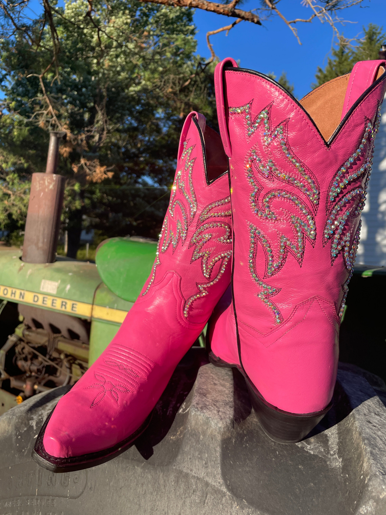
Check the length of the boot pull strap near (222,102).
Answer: 2.9 inches
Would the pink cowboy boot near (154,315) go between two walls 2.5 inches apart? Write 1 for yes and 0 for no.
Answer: 0
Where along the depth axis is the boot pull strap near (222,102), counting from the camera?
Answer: 12.4 inches
